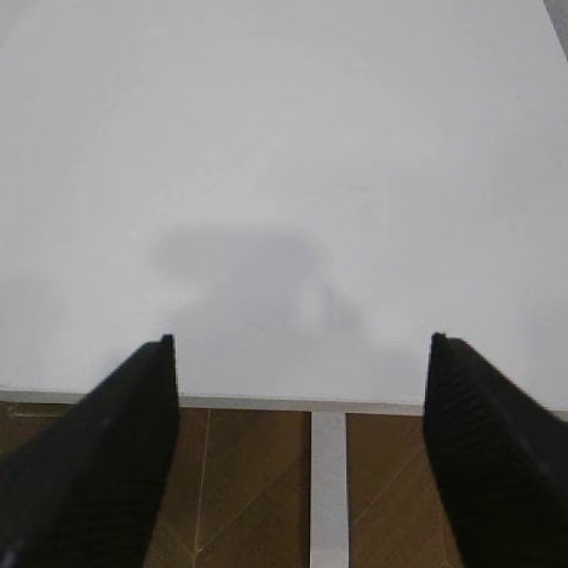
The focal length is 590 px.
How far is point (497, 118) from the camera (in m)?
0.461
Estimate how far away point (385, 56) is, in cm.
48.9
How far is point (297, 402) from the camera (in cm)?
31.9
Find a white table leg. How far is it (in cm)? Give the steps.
Pixel: (328, 491)
Edges: (310, 489), (348, 489)
Span in pixels = 348 - 310 = 38 px
Actual span ≈ 6.9 cm
Depth = focal length × actual span / span in pixels = 590 × 6.9 / 38 = 107.1 cm
